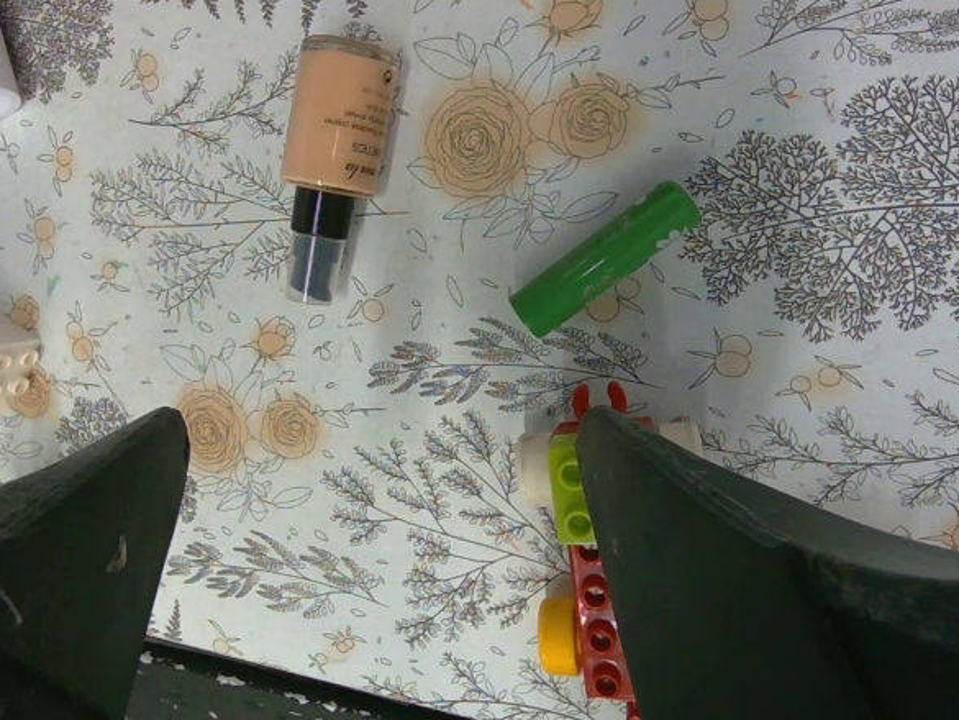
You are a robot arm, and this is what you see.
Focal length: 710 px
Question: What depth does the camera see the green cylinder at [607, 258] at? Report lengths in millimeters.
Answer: It's about 240 mm away.

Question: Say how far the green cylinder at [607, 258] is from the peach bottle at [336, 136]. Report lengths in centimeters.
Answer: Just about 10.3 cm.

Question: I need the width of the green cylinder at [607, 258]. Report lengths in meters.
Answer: Around 0.018 m, I'd say.

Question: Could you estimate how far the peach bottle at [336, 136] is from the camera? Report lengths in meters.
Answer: I'd estimate 0.250 m.

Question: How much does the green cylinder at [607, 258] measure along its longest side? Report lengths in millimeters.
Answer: Around 68 mm long.

